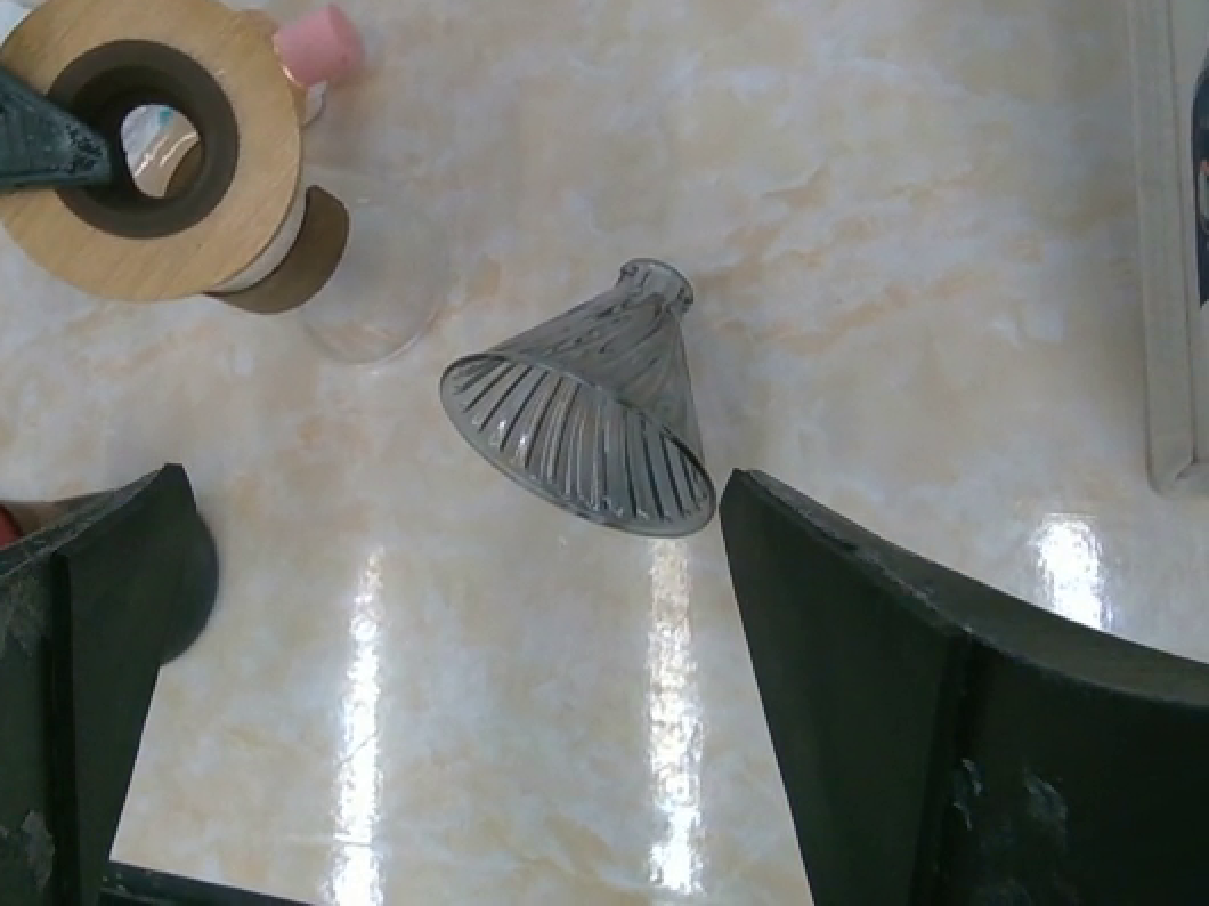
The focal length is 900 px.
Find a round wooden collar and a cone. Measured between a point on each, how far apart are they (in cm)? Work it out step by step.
Round wooden collar: at (110, 49), depth: about 27.5 cm
Cone: at (594, 421), depth: about 36.9 cm
Gap in the image plane: about 20.1 cm
Depth gap = 36.9 - 27.5 = 9.4 cm
Total distance = sqrt(gap in the image plane^2 + depth gap^2) = sqrt(20.1^2 + 9.4^2) = 22.2 cm
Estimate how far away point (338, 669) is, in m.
0.403
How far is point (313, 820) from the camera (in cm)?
39.5
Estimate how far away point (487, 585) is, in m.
0.383
